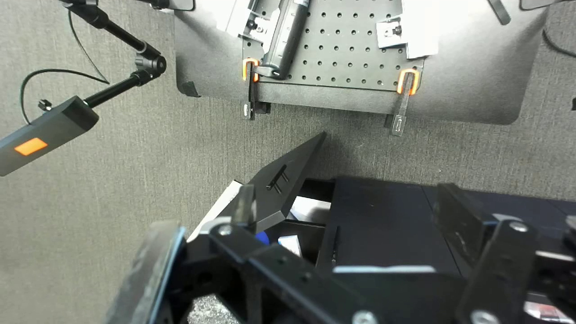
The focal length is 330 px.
What's the depth to pixel 172,49 in meters? Round it.
1.4
What's the depth to pixel 144,158 in meters? Round it.
1.6
What's the depth to pixel 30,265 in meters? Round it.
2.0
What's the depth to pixel 50,140 in meters? Round it.
0.4
What's the depth to pixel 117,162 in meters? Round it.
1.6
